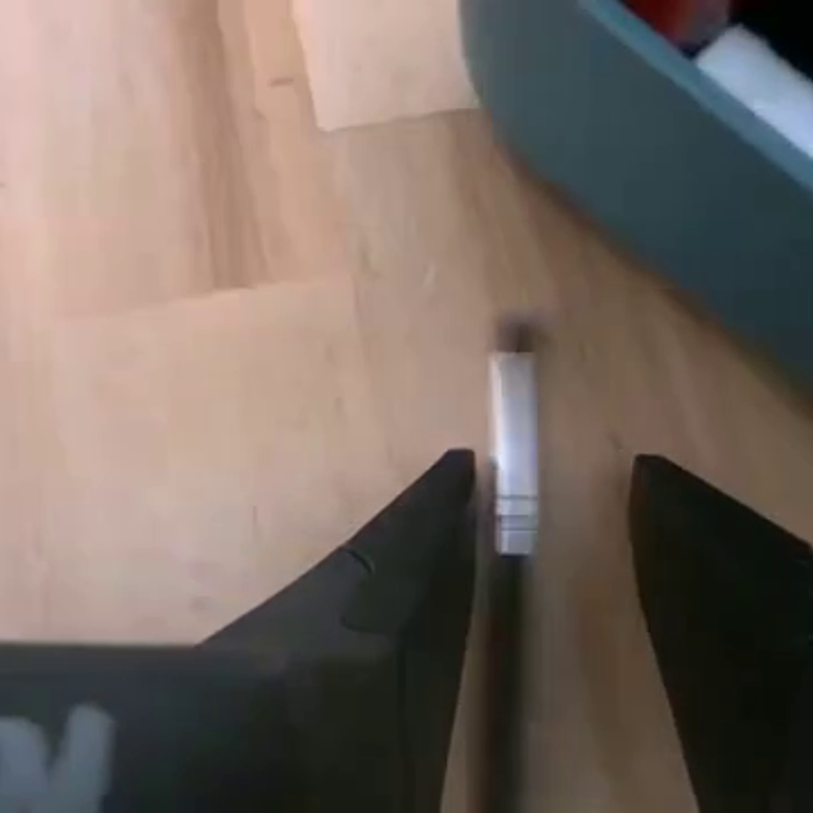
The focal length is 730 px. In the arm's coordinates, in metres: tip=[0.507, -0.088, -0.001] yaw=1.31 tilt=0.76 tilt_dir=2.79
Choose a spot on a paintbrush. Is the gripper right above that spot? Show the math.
Paintbrush: at (513, 455)
Going straight down, the gripper lands at: (563, 537)
Offset right in the image ≈ -0.008 m
Offset up in the image ≈ 0.012 m
Image right, in the arm's axes = (cos(yaw), sin(yaw)) = (cos(1.31), sin(1.31)) = (0.258, 0.966)
Image up, in the arm's axes = (-sin(yaw), cos(yaw)) = (-0.966, 0.258)
Move = offset right × image right + offset up × image up = -0.008 × (0.258, 0.966) + 0.012 × (-0.966, 0.258) = (-0.014, -0.005) m
Goal = tip + move = (0.507, -0.088) + (-0.014, -0.005) = (0.493, -0.093) m
Length of the move = √((-0.014)² + (-0.005)²) = 0.015 m
Lined up (within 0.02 m)? 0.015 < 0.02, so yes
